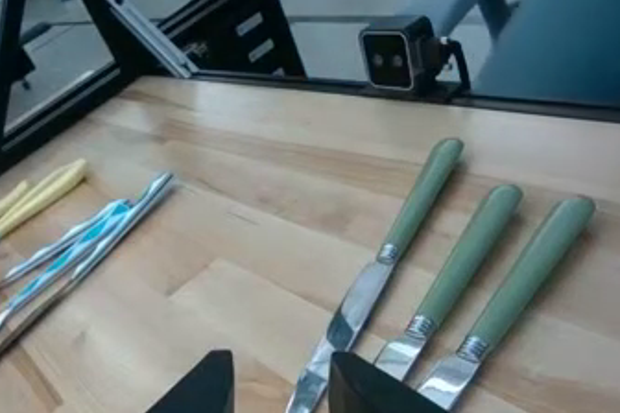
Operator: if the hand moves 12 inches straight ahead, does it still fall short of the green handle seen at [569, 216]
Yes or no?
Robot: No
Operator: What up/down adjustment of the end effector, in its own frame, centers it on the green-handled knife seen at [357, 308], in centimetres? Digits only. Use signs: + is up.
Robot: -6.4
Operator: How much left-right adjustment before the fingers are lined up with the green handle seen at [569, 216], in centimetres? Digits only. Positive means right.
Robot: 14.8
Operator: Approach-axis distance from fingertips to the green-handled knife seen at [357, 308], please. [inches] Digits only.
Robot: 7.0
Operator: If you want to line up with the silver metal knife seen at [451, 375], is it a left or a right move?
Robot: right
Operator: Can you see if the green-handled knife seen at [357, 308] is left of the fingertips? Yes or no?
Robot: No
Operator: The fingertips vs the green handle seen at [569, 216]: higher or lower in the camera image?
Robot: Lower
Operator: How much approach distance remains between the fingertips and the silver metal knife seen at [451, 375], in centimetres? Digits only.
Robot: 12.5
